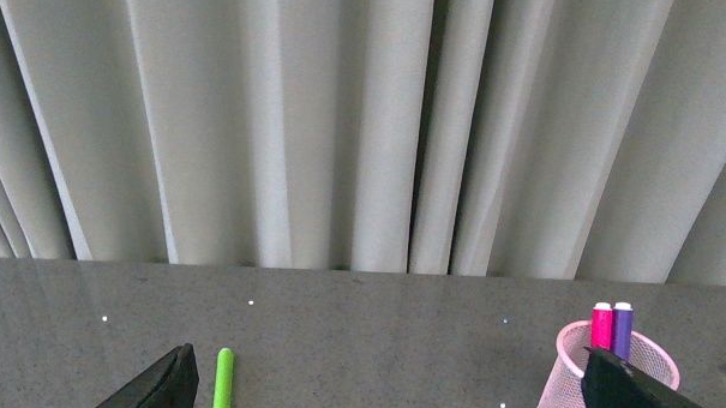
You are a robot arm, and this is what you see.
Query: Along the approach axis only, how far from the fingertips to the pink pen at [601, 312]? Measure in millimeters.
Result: 245 millimeters
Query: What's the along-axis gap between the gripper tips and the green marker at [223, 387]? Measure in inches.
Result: 10.1 inches
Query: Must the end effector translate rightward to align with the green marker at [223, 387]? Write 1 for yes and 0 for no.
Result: 0
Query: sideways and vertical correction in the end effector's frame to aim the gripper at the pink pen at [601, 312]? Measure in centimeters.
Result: Right by 20.8 centimeters, down by 16.3 centimeters
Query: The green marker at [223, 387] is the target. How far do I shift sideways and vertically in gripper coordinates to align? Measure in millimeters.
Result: Left by 120 millimeters, down by 257 millimeters
